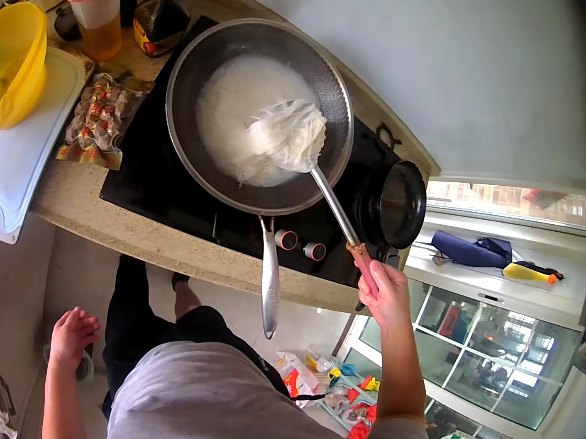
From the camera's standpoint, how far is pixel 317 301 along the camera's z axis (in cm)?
66.0

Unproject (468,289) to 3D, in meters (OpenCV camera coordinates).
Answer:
(1.169, 0.456, 1.341)

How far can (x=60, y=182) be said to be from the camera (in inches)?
12.29

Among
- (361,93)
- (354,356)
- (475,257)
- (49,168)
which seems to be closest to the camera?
(49,168)

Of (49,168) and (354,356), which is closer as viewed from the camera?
(49,168)

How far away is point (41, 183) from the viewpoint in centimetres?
28.1

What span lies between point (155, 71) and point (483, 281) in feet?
5.893

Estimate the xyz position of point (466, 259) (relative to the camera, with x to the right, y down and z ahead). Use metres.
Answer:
(1.094, 0.249, 1.310)

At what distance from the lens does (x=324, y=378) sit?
1.553 meters

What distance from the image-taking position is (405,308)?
14.62 inches

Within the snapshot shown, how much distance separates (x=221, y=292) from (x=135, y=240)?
95.2cm

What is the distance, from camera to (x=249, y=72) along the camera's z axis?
0.401 metres

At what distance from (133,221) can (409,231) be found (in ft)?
2.320

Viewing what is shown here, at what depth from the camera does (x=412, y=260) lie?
1.580 meters

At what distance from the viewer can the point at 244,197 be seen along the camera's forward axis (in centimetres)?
45.1

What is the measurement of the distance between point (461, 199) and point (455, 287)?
0.603 m

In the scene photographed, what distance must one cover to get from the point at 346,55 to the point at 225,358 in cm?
69.2

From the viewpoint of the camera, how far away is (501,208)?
1.196 m

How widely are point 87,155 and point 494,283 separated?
1880 mm

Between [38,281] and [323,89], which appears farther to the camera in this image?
[38,281]

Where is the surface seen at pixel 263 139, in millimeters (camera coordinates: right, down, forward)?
(-41, -117, 358)

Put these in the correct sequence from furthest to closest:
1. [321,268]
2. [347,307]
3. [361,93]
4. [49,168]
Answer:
[321,268] > [347,307] > [361,93] > [49,168]

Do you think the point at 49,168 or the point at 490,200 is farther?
the point at 490,200
